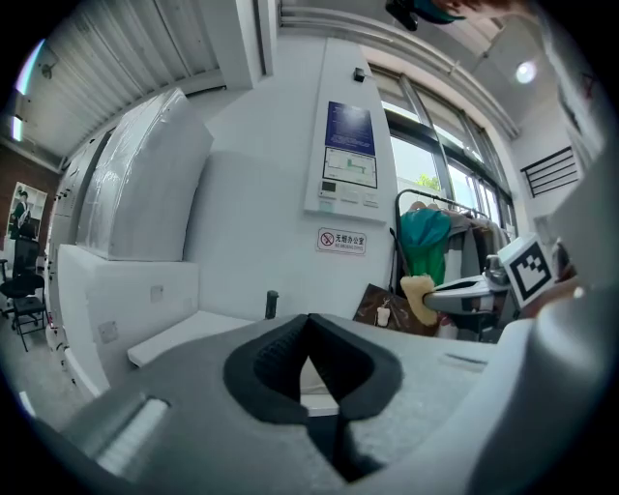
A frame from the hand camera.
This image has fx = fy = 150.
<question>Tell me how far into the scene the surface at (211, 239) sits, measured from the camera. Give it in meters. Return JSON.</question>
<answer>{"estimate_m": 0.648}</answer>
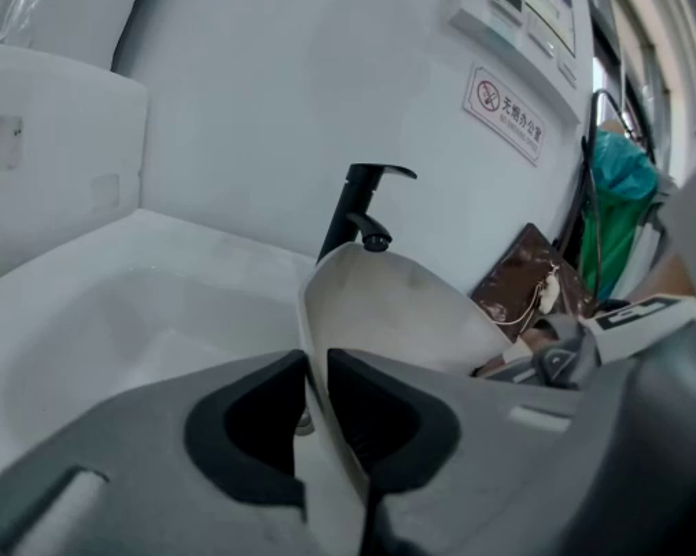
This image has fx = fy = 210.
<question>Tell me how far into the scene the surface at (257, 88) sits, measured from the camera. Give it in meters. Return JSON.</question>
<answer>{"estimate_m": 0.228}</answer>
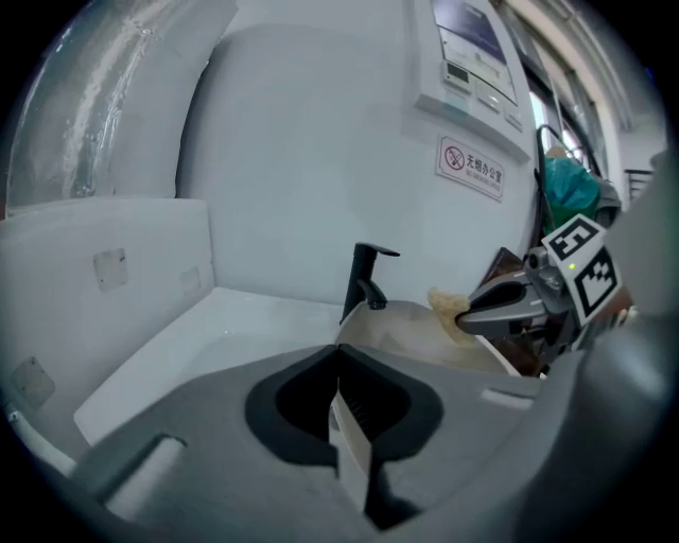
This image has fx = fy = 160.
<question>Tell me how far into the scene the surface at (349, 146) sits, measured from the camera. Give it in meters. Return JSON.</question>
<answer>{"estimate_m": 0.310}</answer>
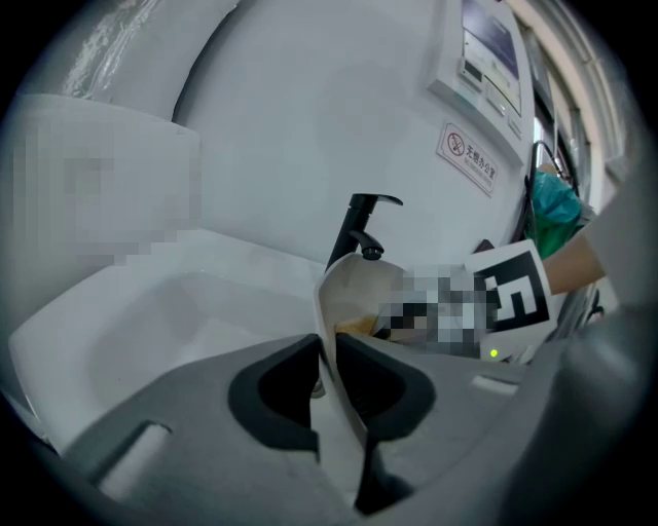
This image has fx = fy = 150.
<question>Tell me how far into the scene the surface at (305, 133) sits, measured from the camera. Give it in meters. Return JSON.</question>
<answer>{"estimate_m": 0.277}</answer>
